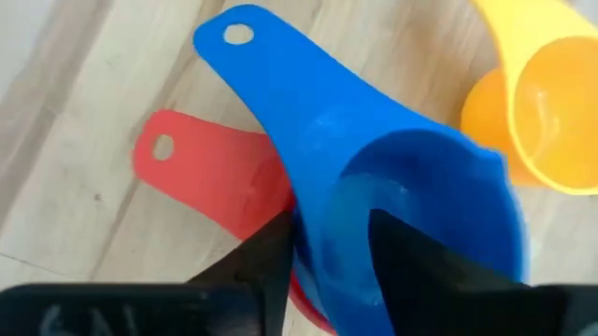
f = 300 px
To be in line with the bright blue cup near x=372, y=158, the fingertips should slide 0.016 m to the right.
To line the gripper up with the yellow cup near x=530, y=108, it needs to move 0.126 m to the right.
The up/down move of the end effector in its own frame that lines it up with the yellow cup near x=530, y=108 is 0.028 m up.
